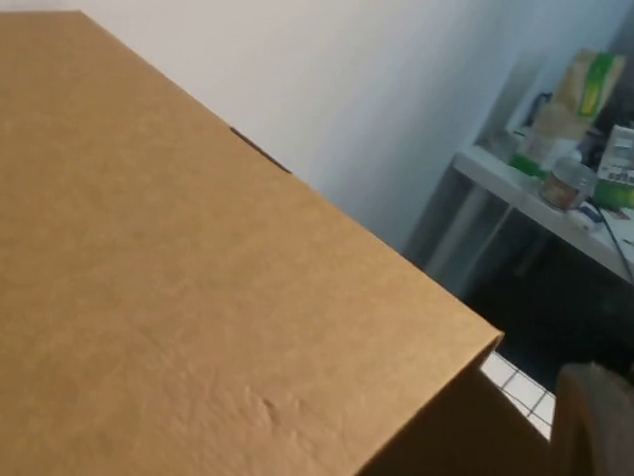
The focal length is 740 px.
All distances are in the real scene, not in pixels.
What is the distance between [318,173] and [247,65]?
0.866 ft

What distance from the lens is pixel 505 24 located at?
109.3 cm

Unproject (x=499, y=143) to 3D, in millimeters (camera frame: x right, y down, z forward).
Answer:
(345, -180, 1398)

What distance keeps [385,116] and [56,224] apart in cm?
72.5

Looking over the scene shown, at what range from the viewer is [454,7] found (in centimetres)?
93.0

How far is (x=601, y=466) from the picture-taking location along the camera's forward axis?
0.275ft

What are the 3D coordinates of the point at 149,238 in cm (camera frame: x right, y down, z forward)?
(-6.9, 0.0, 30.6)

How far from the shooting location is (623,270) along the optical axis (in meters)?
1.17

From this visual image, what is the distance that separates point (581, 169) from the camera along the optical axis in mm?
1254

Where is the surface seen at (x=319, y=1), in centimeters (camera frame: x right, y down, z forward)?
(0.2, -22.2, 70.3)

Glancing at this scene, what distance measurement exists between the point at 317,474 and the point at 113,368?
7.6cm

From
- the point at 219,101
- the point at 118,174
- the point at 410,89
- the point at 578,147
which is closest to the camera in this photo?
the point at 118,174

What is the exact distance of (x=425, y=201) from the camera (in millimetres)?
1306

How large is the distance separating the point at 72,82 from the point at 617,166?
113.4 cm

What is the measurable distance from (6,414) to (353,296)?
0.505ft

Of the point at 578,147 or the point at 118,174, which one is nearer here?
the point at 118,174

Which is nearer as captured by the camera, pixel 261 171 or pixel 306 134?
pixel 261 171

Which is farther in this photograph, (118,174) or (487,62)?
(487,62)

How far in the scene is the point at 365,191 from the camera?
1.08 metres

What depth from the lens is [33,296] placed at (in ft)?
0.84

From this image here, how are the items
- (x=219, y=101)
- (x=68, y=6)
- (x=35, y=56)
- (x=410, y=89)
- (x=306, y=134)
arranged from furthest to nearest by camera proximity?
(x=410, y=89), (x=306, y=134), (x=219, y=101), (x=68, y=6), (x=35, y=56)

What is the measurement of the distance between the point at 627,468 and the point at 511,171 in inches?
50.54

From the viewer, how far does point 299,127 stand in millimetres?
823
